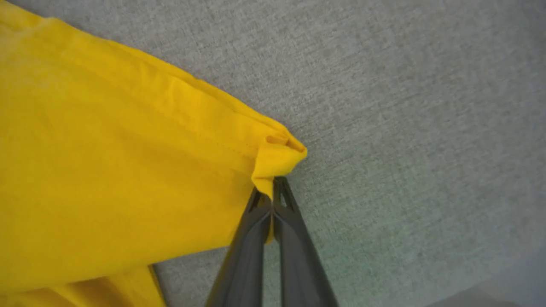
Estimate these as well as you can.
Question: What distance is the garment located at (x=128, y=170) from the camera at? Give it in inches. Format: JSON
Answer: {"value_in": 4.2}

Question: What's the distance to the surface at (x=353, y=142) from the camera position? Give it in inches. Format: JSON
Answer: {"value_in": 4.0}

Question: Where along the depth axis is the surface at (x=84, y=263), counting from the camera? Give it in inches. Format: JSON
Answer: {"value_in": 4.2}

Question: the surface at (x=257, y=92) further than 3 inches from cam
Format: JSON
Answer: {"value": true}

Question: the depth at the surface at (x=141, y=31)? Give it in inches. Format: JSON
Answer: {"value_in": 4.1}

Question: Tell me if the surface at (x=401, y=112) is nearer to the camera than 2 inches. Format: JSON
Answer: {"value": false}

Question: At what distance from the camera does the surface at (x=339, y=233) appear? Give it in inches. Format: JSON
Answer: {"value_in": 4.2}

